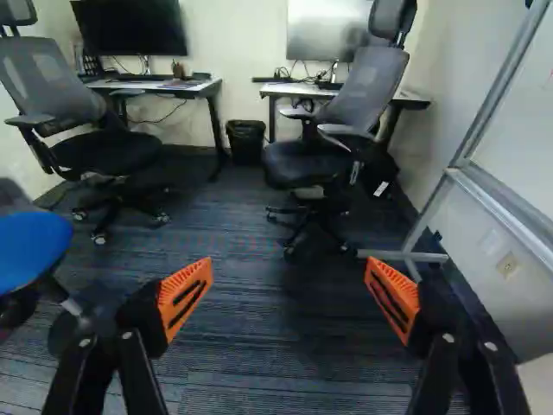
> What's the waste bin near (246, 134)'s width? Round it.
0.3m
> What's the distance from my viewpoint to the waste bin near (246, 134)? Round it.
2.0m
